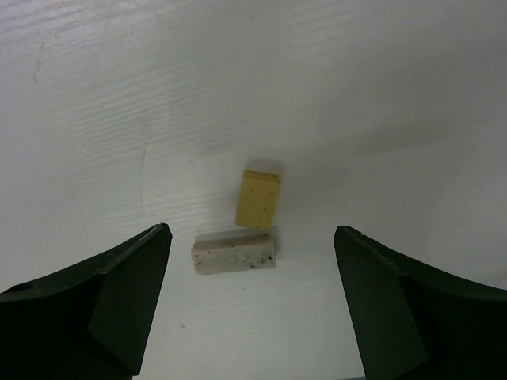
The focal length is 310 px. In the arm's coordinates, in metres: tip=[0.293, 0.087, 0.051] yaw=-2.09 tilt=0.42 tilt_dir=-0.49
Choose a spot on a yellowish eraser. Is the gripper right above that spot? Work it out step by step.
Yellowish eraser: at (258, 198)
Spot straight below the gripper: (252, 198)
Error right in the image ≈ 0.004 m
Error up in the image ≈ 0.000 m
Image right, in the arm's axes = (cos(yaw), sin(yaw)) = (cos(-2.09), sin(-2.09)) = (-0.496, -0.868)
Image up, in the arm's axes = (-sin(yaw), cos(yaw)) = (0.868, -0.496)
Move = error right * image right + error up * image up = 0.004 * (-0.496, -0.868) + 0.000 * (0.868, -0.496) = (-0.002, -0.003) m
New position = tip + move = (0.293, 0.087) + (-0.002, -0.003) = (0.291, 0.084) m
Distance to move = sqrt((-0.002)^2 + (-0.003)^2) = 0.004 m
Lined up (within 0.02 m)? 0.004 < 0.02, so yes
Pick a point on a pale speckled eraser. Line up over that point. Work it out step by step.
Pale speckled eraser: at (234, 253)
Spot straight below the gripper: (252, 198)
Error right in the image ≈ -0.012 m
Error up in the image ≈ -0.040 m
Image right, in the arm's axes = (cos(yaw), sin(yaw)) = (cos(-2.09), sin(-2.09)) = (-0.496, -0.868)
Image up, in the arm's axes = (-sin(yaw), cos(yaw)) = (0.868, -0.496)
Move = error right * image right + error up * image up = -0.012 * (-0.496, -0.868) + (-0.040) * (0.868, -0.496) = (-0.029, 0.030) m
New position = tip + move = (0.293, 0.087) + (-0.029, 0.030) = (0.264, 0.117) m
Distance to move = sqrt((-0.029)^2 + 0.030^2) = 0.042 m
Already lined up (within 0.02 m)? 0.042 >= 0.02, so no
